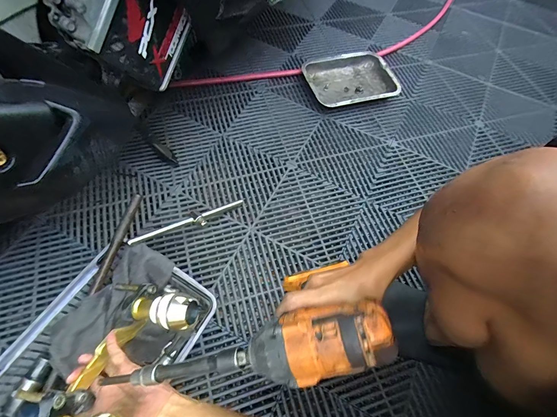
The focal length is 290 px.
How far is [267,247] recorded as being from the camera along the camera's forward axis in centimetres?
62.7

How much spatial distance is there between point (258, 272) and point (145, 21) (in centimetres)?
46.9

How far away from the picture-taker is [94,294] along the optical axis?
0.488m

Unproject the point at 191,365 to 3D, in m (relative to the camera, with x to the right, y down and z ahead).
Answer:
(-0.094, 0.170, 0.317)

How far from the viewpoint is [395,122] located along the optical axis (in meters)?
0.816

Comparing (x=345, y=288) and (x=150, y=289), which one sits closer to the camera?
(x=345, y=288)

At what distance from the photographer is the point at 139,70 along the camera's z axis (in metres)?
0.462

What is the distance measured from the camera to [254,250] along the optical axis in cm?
62.2

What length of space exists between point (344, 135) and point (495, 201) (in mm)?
638

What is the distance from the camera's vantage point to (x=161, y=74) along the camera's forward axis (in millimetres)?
507

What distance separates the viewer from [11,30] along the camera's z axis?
35.8 cm

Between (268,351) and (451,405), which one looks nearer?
(268,351)

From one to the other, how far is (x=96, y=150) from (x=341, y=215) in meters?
0.494

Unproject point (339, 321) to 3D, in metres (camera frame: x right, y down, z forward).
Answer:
(0.056, 0.102, 0.266)

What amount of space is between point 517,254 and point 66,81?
415 millimetres

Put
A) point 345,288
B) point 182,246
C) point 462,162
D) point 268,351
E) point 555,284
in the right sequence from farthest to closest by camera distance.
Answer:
1. point 462,162
2. point 182,246
3. point 345,288
4. point 268,351
5. point 555,284

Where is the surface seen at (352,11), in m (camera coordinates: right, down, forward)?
(0.275, -0.732, 1.087)

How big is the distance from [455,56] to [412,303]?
874 mm

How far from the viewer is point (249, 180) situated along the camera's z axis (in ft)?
2.315

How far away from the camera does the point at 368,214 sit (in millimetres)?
679

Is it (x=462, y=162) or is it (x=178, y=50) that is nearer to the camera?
(x=178, y=50)

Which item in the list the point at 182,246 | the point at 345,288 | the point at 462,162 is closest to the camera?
the point at 345,288

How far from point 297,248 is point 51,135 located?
0.459 metres
